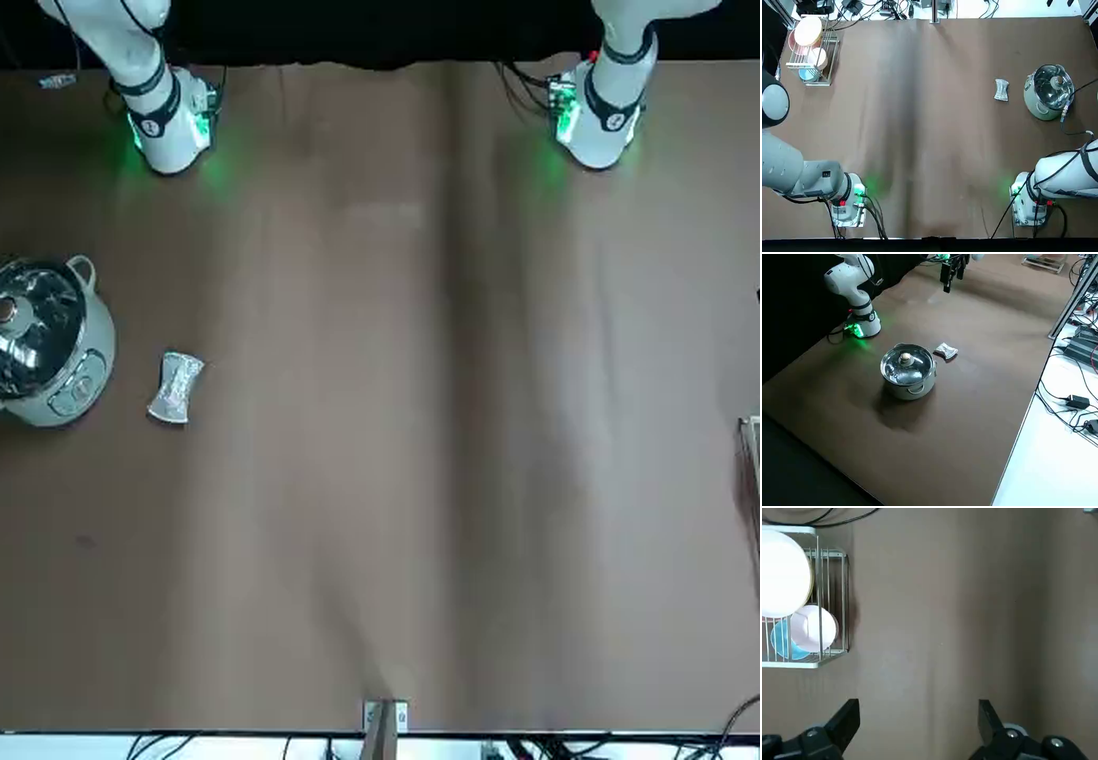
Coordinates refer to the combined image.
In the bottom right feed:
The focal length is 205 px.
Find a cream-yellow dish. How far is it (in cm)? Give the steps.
Pixel: (783, 573)
Edges: (787, 536), (787, 615)
Apparent size = 615 - 536 = 79 px
Physical size ≈ 17.0 cm
Depth = focal length * physical size / apparent size = 205 * 17.0 / 79 = 44.1 cm
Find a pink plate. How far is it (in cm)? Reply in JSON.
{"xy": [813, 629], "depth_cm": 54.4}
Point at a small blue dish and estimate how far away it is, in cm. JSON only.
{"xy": [779, 632], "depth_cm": 55.8}
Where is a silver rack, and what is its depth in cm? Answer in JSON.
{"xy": [834, 657], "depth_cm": 56.2}
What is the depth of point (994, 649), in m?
0.635
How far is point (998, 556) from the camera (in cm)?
61.3
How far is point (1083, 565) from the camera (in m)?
0.615
